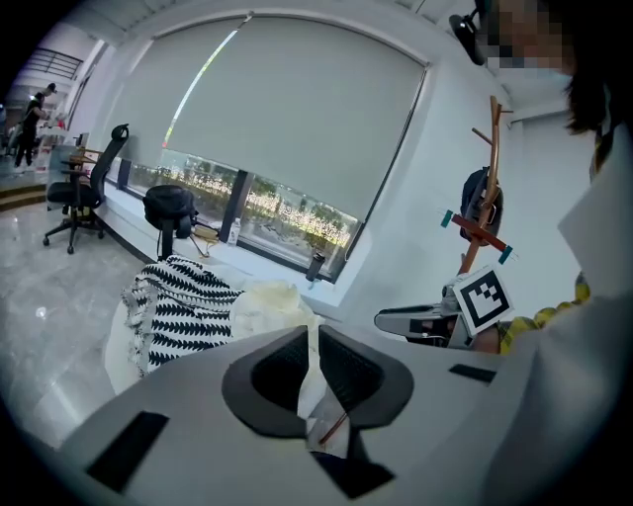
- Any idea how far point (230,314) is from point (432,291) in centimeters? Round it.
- 123 centimeters
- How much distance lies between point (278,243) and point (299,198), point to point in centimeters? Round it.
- 39 centimeters
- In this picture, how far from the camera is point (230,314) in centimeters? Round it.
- 47 centimeters
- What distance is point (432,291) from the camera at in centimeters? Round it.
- 89 centimeters
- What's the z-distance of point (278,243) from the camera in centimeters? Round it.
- 117 centimeters
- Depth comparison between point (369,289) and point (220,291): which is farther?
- point (369,289)
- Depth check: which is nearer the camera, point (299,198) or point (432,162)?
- point (432,162)
